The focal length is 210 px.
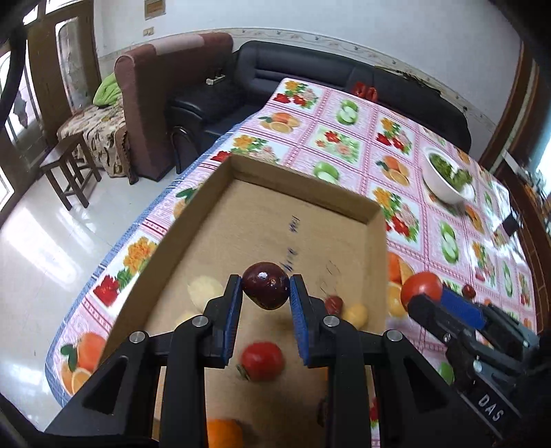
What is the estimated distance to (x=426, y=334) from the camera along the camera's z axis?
172 mm

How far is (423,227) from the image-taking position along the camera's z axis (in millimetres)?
269

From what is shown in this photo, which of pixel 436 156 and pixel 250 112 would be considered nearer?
pixel 436 156

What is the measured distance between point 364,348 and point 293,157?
0.304m

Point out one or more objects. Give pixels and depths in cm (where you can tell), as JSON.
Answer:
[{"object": "orange", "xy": [224, 433]}, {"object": "red fruit", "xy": [262, 361], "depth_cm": 13.0}, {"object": "cardboard tray", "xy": [303, 186], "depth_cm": 25.5}, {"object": "dark plum", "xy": [265, 289], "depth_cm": 11.1}]

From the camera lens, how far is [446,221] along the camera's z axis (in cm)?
28.3

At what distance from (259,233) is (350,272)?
0.108m

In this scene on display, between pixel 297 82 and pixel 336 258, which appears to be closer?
pixel 336 258

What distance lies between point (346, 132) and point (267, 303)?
15.87 inches

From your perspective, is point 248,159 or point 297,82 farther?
point 297,82

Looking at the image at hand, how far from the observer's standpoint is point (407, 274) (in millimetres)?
220

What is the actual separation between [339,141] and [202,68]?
1296mm

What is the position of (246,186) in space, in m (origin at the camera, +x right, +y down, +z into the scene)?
(-0.024, -0.051, 0.272)

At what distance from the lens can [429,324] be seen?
91mm

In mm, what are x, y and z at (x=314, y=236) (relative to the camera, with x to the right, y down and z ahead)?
(56, 12, 236)

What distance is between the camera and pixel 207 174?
282 mm

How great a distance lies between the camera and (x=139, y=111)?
2.930ft

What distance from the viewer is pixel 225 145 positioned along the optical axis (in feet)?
1.083
